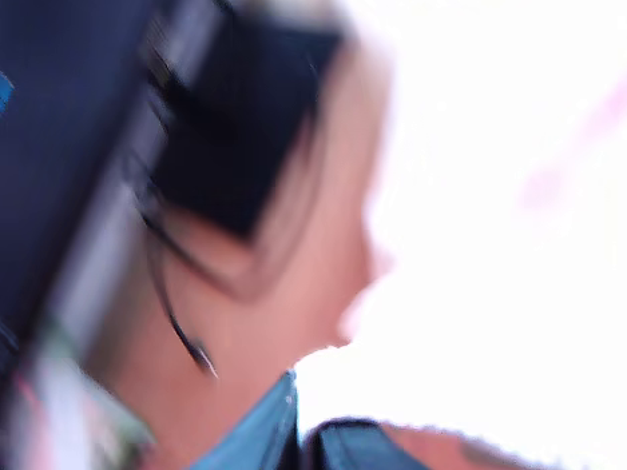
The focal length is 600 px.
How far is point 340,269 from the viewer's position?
40.3cm

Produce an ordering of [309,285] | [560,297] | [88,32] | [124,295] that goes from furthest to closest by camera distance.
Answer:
[124,295] → [309,285] → [88,32] → [560,297]

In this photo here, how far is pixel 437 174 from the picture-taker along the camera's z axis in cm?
38.0

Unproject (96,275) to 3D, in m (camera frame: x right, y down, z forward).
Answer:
(-0.197, 0.037, 0.541)

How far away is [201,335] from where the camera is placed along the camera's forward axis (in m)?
0.463

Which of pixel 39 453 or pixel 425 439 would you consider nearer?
pixel 425 439

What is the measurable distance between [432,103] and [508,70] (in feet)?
0.163

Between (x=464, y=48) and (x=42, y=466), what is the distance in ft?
1.350

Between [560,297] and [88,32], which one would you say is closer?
[560,297]

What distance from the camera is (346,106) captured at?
44.5 cm

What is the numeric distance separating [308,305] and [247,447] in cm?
31.5

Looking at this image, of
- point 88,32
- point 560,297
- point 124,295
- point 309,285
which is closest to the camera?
point 560,297

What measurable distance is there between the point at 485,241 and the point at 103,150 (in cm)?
24.8

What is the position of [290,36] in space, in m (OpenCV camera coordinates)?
(-0.019, -0.161, 0.497)

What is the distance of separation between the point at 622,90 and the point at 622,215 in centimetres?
7.0

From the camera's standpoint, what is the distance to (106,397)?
1.629 ft

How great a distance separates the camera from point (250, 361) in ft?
1.391

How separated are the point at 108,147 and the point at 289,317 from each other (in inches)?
6.56

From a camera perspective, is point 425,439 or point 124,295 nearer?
point 425,439

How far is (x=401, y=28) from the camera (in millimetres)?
436

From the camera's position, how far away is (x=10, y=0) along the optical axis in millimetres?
334

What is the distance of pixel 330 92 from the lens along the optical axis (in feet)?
1.508

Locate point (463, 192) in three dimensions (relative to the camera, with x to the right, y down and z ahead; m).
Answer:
(0.089, -0.025, 0.366)
